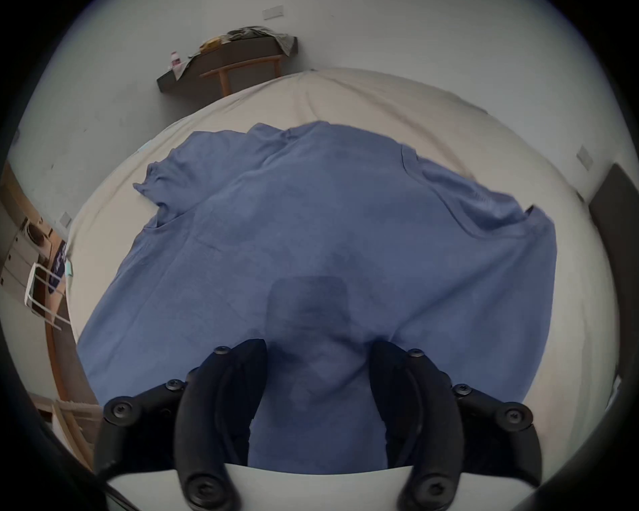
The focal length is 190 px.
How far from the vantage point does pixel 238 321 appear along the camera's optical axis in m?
0.14

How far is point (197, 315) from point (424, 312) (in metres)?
0.20

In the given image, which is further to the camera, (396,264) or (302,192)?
(302,192)

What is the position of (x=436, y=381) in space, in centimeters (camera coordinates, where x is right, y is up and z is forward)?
(5.5, -6.0, 6.6)

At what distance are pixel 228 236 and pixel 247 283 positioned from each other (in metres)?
0.05

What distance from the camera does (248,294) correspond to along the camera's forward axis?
15.1 cm

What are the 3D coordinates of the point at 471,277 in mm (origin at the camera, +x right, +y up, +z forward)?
(145, -21, 145)

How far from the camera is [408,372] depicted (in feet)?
0.25

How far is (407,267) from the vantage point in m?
0.15

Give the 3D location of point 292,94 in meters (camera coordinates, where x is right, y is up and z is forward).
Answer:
(-0.063, 0.380, 0.344)

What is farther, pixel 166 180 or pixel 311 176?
pixel 166 180

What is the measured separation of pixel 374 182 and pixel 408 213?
0.05 meters

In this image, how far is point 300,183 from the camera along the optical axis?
19.0 cm

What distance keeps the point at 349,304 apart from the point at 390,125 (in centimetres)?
27.4

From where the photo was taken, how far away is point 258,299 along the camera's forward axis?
5.84 inches

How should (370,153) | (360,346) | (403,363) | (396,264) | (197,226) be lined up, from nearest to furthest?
(403,363) → (360,346) → (396,264) → (197,226) → (370,153)

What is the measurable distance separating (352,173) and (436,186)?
10.6cm

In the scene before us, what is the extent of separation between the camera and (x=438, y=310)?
0.452 feet

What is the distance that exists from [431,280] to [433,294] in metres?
0.01

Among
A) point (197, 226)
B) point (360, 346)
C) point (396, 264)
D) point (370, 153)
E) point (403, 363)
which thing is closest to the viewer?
point (403, 363)

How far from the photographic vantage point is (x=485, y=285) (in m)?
0.14

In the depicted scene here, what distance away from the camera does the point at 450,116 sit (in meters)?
0.34

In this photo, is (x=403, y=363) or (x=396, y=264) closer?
(x=403, y=363)
